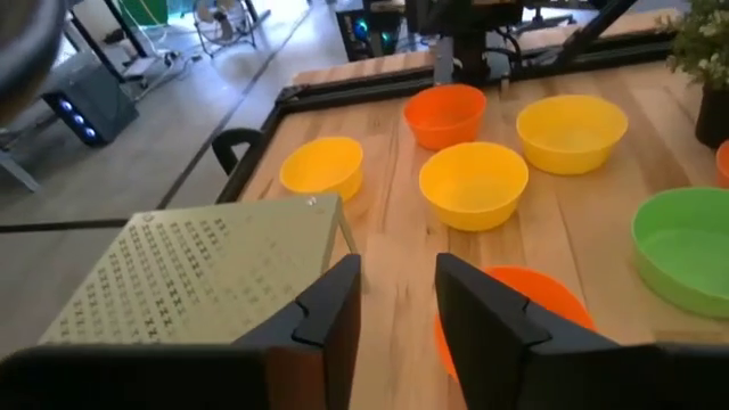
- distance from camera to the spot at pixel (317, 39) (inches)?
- 145.0 inches
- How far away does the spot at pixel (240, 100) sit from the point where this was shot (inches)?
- 120.5 inches
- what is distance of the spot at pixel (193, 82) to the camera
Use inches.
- 146.9 inches
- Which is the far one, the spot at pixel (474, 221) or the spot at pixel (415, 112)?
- the spot at pixel (415, 112)
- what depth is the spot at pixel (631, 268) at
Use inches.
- 13.6 inches
